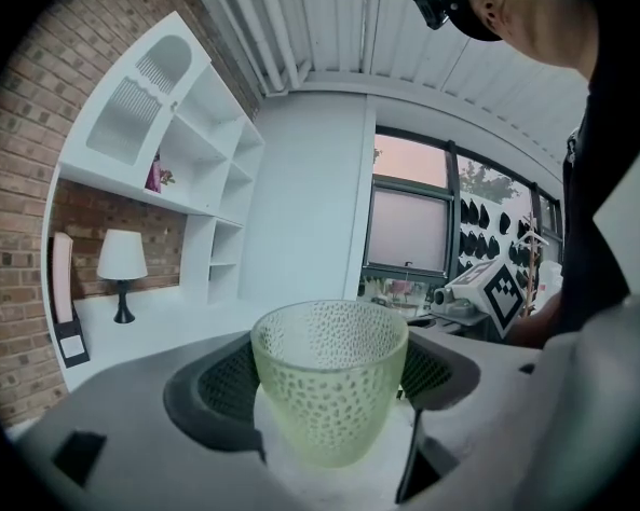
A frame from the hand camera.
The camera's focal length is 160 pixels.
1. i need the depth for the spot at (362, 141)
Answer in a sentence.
The camera is 113.7 cm from the spot at (362, 141).
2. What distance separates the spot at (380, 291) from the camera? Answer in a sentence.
It's roughly 137.6 cm from the lens.
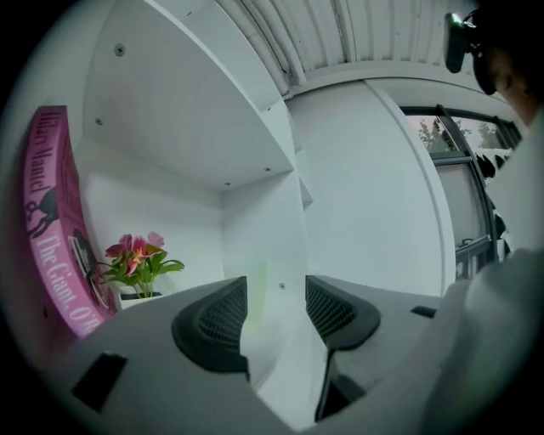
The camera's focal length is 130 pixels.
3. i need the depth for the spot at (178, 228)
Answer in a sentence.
The camera is 24.5 cm from the spot at (178, 228).
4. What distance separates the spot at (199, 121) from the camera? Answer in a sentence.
It's roughly 14.4 cm from the lens.
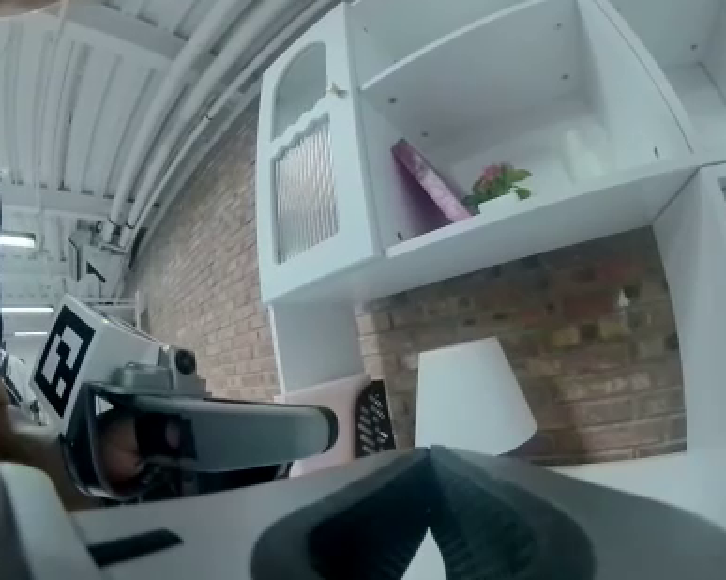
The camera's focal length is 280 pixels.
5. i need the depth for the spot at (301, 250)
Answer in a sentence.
The camera is 50.7 cm from the spot at (301, 250).
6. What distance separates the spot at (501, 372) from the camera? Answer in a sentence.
It's roughly 39.3 cm from the lens.
